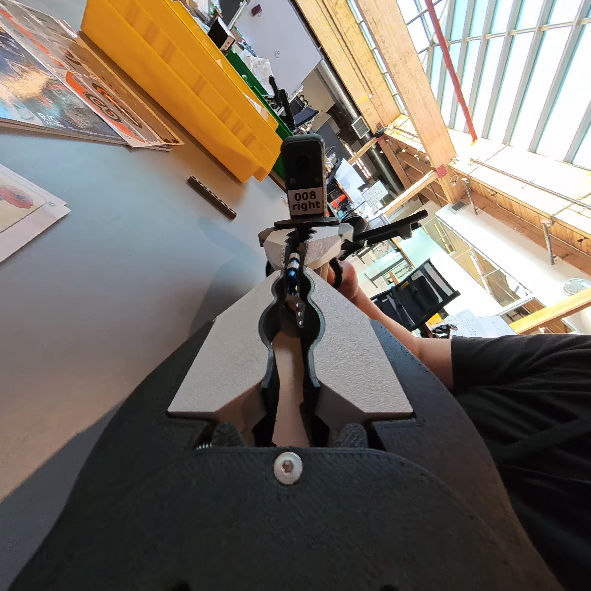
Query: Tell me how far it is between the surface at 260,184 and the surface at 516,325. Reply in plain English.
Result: approx 4.81 meters
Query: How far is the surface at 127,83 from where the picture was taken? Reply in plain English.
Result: Roughly 0.33 meters.
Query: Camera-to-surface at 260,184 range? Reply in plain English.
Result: Depth: 0.55 meters.
